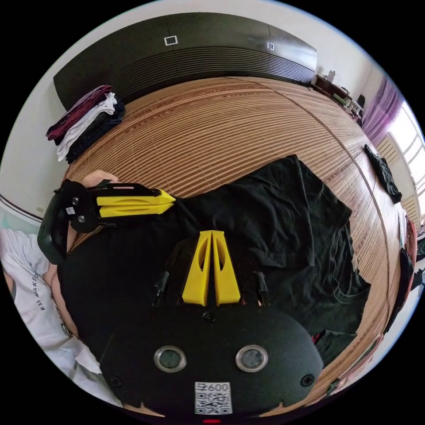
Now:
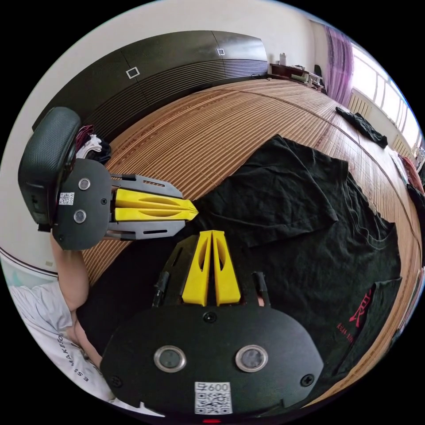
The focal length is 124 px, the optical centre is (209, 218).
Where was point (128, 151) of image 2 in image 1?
[139, 121]
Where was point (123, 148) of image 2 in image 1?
[135, 116]
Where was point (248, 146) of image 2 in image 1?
[259, 157]
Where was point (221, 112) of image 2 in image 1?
[246, 108]
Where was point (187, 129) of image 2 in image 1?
[205, 116]
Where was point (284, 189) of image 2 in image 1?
[276, 216]
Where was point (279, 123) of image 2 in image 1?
[301, 141]
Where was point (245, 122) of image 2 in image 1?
[266, 128]
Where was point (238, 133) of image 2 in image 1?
[254, 137]
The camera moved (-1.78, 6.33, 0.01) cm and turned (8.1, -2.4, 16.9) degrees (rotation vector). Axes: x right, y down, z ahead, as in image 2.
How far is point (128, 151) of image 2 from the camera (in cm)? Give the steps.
Match in image 1: (139, 121)
Lens distortion: too large to triangulate
Depth: about 55.8 cm
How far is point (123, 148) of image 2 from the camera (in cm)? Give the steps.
Match in image 1: (135, 116)
Lens distortion: too large to triangulate
Depth: about 60.3 cm
